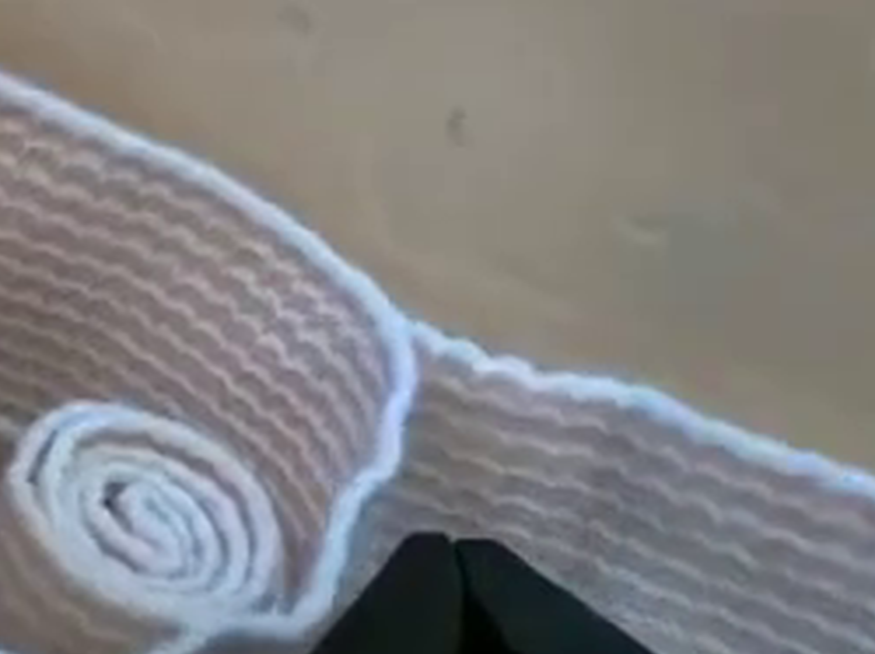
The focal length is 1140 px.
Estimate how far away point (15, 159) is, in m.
0.12
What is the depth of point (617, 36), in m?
0.10
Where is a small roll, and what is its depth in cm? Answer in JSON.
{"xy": [127, 547], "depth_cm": 10.9}
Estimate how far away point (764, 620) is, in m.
0.10
